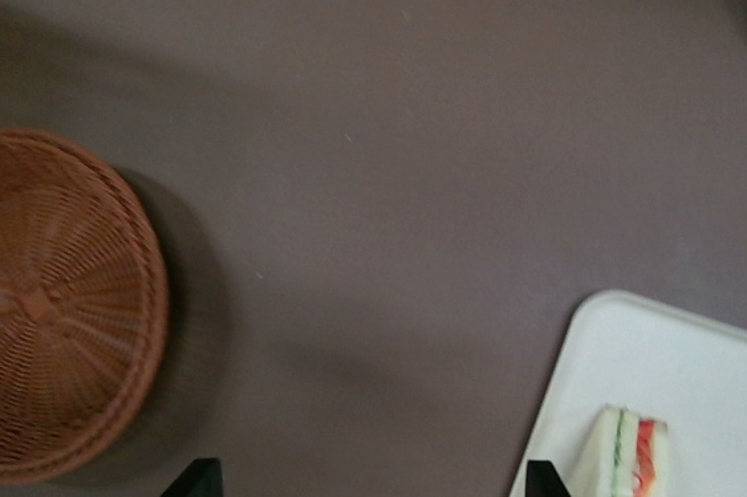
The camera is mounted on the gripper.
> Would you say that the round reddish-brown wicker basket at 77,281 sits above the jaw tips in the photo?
yes
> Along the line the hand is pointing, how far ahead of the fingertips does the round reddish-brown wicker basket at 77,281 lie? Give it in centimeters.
approximately 29.7 cm
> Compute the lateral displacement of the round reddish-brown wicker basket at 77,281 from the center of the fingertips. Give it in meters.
0.285 m to the left
